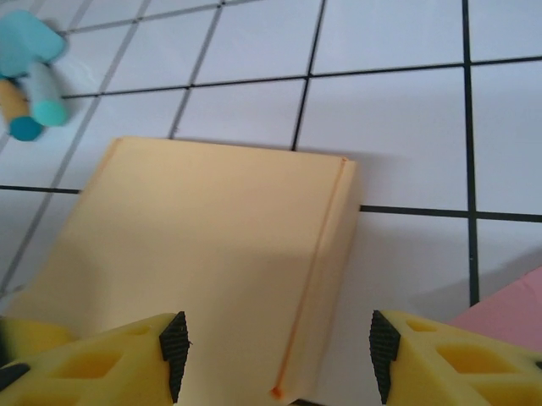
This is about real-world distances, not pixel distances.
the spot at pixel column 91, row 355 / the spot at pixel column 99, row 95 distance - 300 mm.
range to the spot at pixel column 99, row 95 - 309 mm.
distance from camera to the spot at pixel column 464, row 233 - 162 mm.
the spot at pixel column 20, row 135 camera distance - 299 mm.
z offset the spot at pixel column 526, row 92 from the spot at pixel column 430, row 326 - 105 mm.
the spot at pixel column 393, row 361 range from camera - 77 mm.
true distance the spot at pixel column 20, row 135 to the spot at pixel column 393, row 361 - 352 mm.
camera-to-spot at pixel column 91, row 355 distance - 70 mm.
